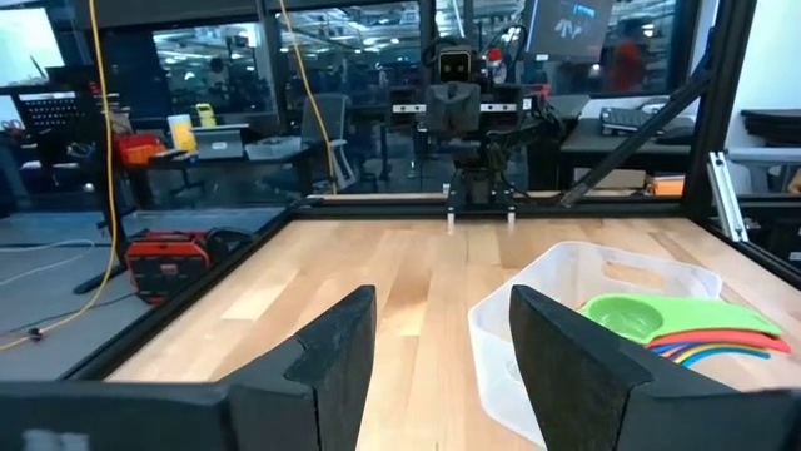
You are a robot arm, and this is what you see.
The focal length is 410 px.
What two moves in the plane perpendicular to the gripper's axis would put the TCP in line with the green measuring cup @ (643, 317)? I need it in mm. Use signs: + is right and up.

169, -110

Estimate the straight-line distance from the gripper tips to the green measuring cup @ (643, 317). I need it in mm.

261

